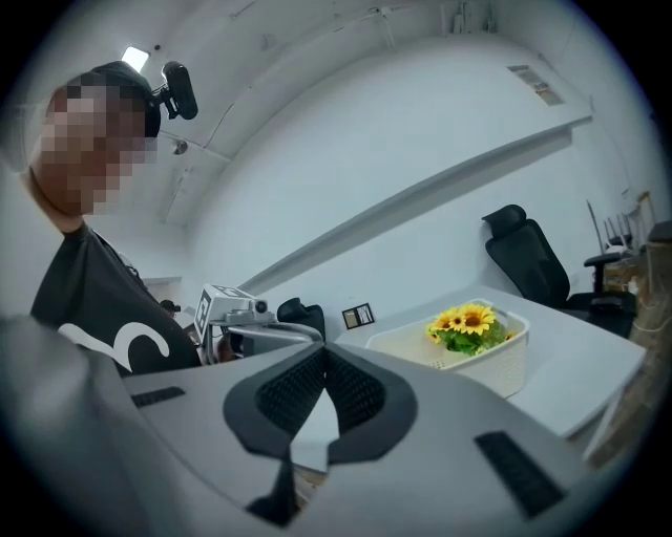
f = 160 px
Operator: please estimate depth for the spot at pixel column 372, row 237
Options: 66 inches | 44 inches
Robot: 44 inches
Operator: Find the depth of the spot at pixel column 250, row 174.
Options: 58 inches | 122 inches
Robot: 58 inches
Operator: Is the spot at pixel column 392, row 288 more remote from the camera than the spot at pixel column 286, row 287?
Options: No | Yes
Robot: No
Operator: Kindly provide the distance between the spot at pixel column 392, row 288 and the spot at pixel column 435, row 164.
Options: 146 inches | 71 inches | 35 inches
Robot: 35 inches
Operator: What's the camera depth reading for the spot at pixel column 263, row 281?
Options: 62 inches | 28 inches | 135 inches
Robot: 62 inches
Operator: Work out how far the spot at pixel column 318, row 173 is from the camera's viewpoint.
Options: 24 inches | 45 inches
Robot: 45 inches
